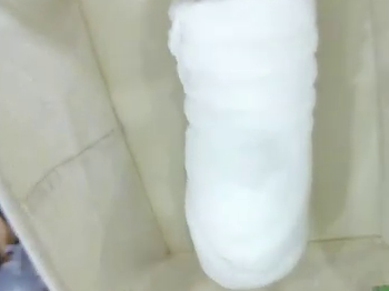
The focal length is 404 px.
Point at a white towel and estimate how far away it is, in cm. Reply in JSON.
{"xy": [245, 138], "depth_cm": 21.8}
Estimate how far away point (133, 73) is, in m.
0.279
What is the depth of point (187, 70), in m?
0.210
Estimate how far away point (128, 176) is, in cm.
30.9
